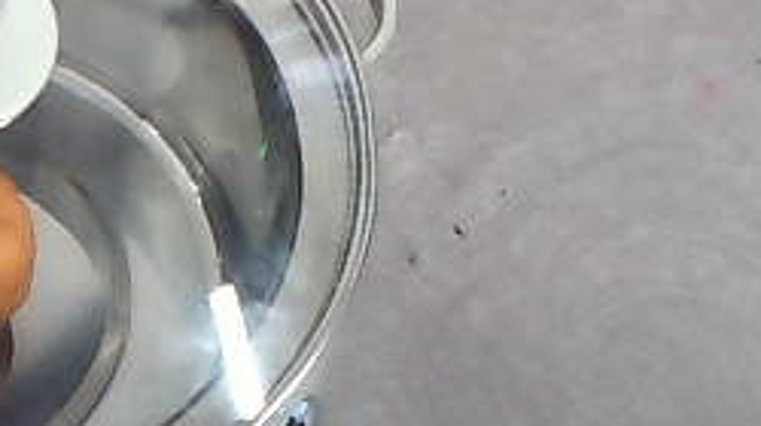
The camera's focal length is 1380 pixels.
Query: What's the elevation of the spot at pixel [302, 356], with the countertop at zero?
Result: Approx. 13.3 centimetres
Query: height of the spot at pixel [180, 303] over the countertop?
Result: Approx. 3.6 centimetres
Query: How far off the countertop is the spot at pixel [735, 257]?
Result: Approx. 0.0 centimetres
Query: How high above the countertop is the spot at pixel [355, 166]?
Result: Approx. 13.2 centimetres
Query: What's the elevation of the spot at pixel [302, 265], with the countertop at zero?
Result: Approx. 12.7 centimetres
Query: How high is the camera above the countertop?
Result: Approx. 42.5 centimetres
